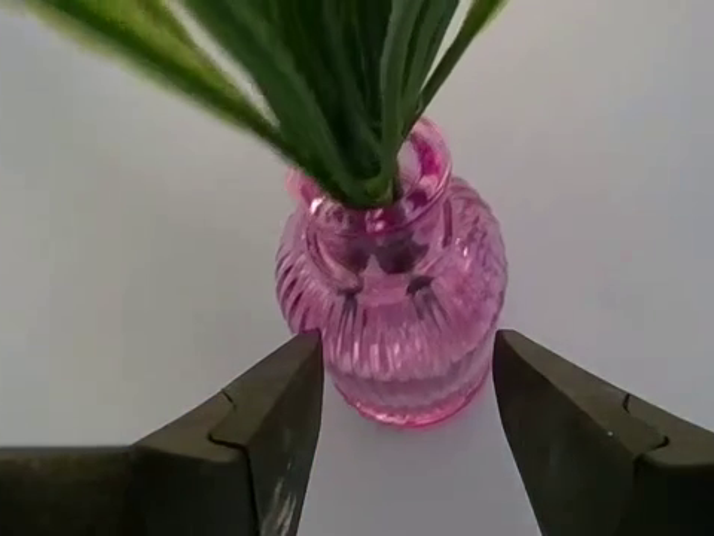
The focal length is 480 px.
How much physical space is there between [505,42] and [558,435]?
0.26 meters

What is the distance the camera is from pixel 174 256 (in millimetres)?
249

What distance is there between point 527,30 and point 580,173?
0.335 feet

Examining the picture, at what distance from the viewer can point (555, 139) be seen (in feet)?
0.78

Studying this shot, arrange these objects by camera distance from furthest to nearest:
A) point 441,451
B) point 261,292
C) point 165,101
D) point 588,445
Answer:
point 165,101, point 261,292, point 441,451, point 588,445

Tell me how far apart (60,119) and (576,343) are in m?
0.33

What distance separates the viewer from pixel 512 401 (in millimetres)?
92

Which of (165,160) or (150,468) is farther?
(165,160)

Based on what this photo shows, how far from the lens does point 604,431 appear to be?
63 millimetres

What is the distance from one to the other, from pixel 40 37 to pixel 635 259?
416 millimetres

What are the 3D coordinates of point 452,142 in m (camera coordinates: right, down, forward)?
(0.050, -0.065, 0.249)

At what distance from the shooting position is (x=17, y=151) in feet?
1.00

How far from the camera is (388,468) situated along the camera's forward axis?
0.19m

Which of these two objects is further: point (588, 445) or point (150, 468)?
point (588, 445)

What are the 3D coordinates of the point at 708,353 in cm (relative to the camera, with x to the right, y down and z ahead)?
(13.7, 3.3, 18.3)

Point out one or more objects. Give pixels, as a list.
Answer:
- pink vase [394,322]

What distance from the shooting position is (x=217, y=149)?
0.28 m

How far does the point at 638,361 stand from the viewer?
18.7cm
